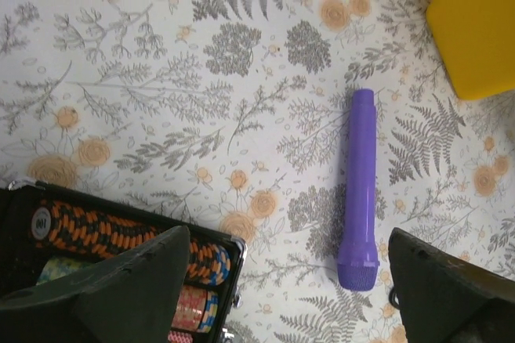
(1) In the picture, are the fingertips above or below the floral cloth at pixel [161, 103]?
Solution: The fingertips appear below the floral cloth at pixel [161, 103] in the picture.
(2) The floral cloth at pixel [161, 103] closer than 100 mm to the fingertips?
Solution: no
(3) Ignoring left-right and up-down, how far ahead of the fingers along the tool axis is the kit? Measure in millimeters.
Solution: Looks like 73 mm.
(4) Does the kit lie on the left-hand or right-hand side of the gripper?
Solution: My answer: left.
